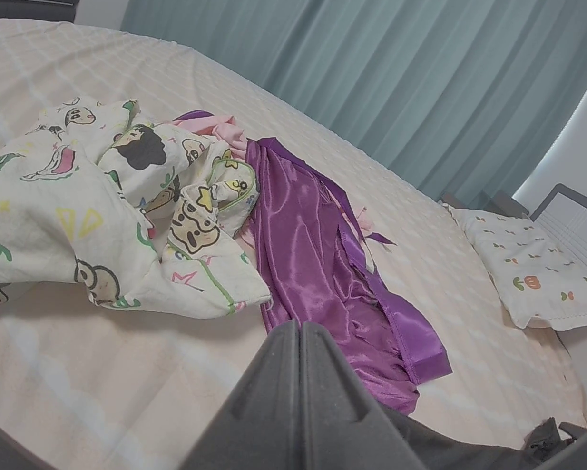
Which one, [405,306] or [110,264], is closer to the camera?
[110,264]

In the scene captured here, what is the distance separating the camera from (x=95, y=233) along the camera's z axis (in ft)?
0.352

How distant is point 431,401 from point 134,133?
377 mm

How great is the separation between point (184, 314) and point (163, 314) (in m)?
0.051

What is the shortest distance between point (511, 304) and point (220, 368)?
65.5cm

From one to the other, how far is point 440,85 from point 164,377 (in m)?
1.524

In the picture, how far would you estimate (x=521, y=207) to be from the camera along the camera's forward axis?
99.8 cm

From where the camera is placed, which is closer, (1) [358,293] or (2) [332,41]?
(1) [358,293]

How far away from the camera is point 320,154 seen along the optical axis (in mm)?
660

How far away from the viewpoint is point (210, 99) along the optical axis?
55.7 cm

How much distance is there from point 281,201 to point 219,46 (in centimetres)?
151.8

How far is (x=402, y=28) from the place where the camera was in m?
0.955

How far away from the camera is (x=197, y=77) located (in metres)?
0.660

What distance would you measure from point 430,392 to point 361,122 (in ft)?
4.383

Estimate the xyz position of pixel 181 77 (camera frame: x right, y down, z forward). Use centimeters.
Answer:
(-33.0, -44.6, 58.8)

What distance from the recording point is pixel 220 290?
0.488 feet

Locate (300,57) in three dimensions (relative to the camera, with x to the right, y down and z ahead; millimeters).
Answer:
(40, -1008, 1189)

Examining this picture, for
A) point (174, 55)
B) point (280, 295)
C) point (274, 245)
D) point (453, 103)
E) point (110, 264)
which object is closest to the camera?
point (110, 264)

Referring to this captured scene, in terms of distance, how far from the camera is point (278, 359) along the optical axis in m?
0.075

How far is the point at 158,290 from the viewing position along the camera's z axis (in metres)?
0.125

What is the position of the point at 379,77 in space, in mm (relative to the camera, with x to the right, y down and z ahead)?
(470, -842, 1125)

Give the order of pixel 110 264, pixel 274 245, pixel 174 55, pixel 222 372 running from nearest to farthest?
pixel 110 264, pixel 222 372, pixel 274 245, pixel 174 55

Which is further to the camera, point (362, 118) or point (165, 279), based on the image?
point (362, 118)
